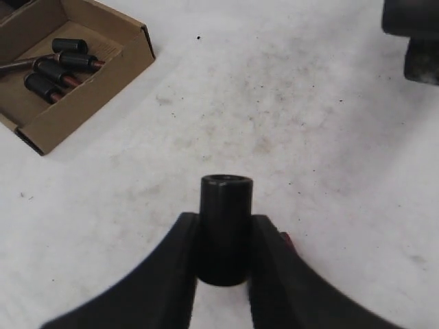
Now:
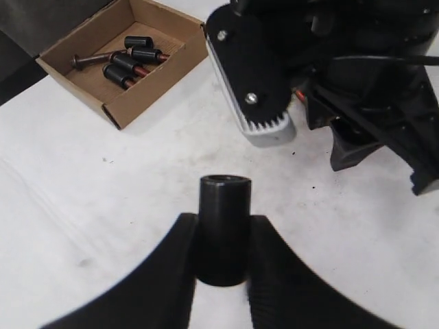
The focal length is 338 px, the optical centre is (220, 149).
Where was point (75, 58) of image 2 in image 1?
out of view
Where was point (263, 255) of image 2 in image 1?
on the gripper
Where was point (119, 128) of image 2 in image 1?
[42, 154]
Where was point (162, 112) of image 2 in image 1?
[97, 132]
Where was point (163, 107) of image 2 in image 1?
[98, 127]
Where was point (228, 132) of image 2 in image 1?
[175, 158]
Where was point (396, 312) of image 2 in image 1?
out of view
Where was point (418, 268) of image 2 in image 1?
out of view
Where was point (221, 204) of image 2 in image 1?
moved
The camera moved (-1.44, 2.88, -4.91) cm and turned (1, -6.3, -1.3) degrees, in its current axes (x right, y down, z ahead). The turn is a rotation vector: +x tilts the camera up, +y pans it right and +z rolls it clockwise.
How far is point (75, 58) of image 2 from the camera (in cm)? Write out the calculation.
In image 1: out of view, so can't triangulate
Estimated depth ~ 43.7 cm
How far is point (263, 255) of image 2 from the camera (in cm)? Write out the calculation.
In image 1: it moves with the camera, so can't triangulate
Estimated depth ~ 9.0 cm
